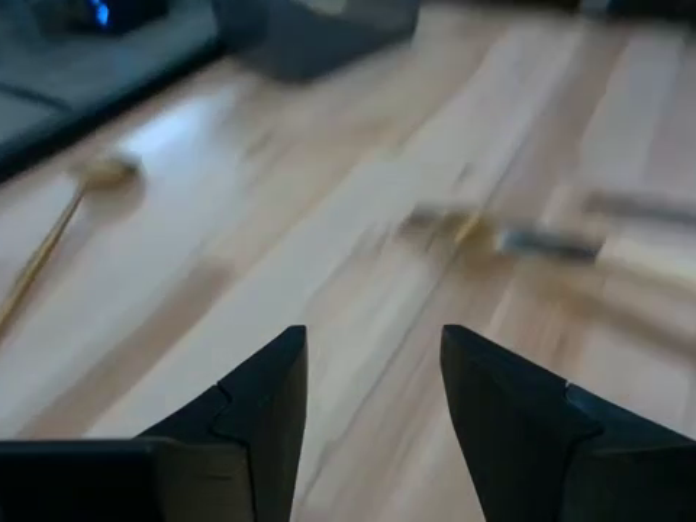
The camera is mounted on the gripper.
<question>L/R offset to the gold spoon near [113, 171] from the tips?</question>
<answer>Left: 0.169 m.</answer>
<question>Going 0.16 m along the direction the fingers point: short of the gold spoon near [113, 171] still? Answer yes or no.</question>
<answer>Yes.</answer>
<question>Tell me whether the jaws would still fall short of the gold shaft near [39, 258] once pushed 0.097 m along their axis. Answer yes or no.</question>
<answer>Yes.</answer>
<question>Would lining up on the gold shaft near [39, 258] mean heading right? Answer yes or no.</question>
<answer>No.</answer>
